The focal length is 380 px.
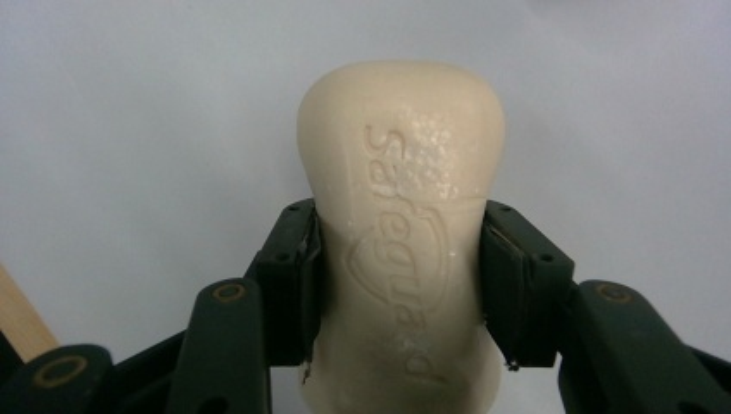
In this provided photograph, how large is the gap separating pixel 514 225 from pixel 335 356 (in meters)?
0.049

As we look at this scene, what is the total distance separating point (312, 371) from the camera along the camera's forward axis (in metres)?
0.088

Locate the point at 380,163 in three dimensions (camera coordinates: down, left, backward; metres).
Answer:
(-0.008, -0.003, -0.070)

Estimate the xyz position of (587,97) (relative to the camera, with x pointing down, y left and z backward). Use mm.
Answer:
(-47, -95, -159)

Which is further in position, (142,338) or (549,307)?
(142,338)

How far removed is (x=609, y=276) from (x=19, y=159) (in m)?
0.254

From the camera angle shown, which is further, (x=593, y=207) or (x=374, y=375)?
(x=593, y=207)

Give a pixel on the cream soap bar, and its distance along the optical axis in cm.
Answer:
[400, 225], 7.2 cm

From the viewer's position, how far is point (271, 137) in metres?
0.159

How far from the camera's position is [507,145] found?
0.520ft

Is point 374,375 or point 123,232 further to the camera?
point 123,232

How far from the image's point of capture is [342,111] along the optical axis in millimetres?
71

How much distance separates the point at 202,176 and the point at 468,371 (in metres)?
0.129

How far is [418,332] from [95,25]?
18.4 cm

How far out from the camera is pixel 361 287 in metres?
0.075

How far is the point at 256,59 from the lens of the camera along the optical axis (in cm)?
16.0

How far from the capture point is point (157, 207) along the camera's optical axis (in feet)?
0.516

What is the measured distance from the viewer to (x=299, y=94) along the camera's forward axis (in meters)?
0.159
